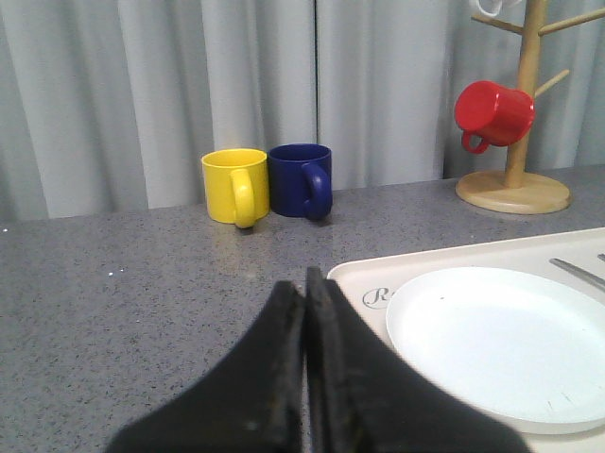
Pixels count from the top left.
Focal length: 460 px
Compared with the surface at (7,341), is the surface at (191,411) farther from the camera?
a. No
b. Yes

a

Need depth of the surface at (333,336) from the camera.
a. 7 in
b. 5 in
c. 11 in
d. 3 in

d

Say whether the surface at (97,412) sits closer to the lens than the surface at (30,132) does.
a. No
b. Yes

b

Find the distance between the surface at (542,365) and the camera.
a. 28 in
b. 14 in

b

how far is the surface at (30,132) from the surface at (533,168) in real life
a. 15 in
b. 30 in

b

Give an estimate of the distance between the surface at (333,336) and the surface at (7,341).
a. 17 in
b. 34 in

a

